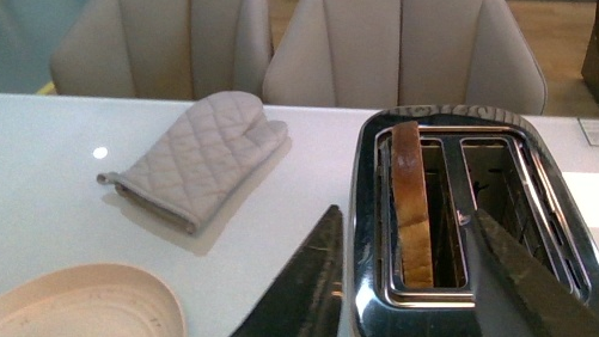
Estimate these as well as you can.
What is the separation between the fingertips and the bread? Answer in millimeters.
Answer:
about 189 mm
